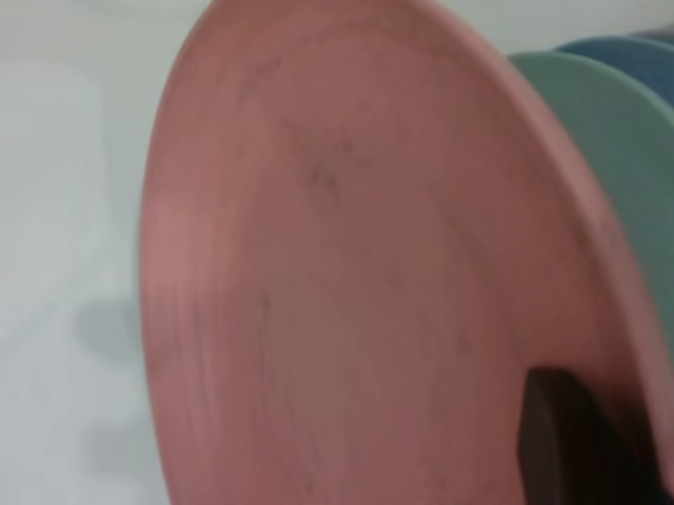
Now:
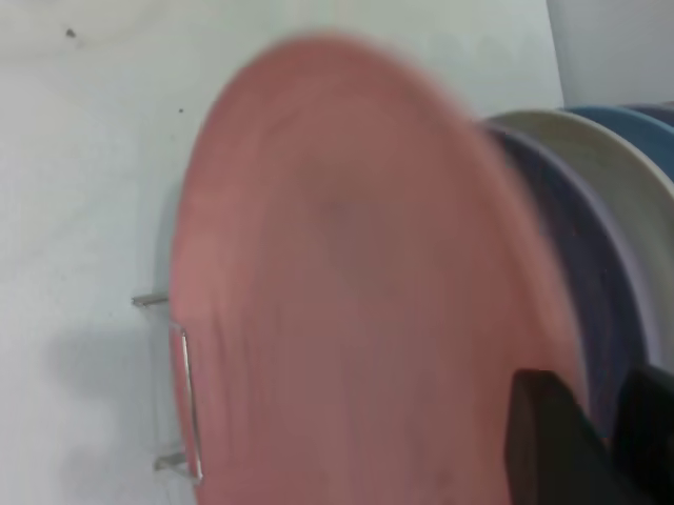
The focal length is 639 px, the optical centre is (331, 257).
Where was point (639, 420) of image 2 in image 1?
on the gripper
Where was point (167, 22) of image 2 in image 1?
out of view
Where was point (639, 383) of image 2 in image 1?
on the gripper
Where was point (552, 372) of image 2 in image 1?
on the gripper
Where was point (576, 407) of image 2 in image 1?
on the gripper
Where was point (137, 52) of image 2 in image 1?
out of view
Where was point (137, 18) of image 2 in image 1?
out of view
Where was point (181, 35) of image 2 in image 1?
out of view
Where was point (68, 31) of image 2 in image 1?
out of view
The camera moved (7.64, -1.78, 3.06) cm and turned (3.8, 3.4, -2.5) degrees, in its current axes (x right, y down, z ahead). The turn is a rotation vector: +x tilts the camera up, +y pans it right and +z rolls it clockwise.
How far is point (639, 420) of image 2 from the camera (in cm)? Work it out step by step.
In image 1: it moves with the camera, so can't triangulate
Depth by eye ≈ 11.7 cm
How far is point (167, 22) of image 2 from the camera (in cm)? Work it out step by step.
In image 1: out of view, so can't triangulate
Depth by eye ≈ 37.5 cm
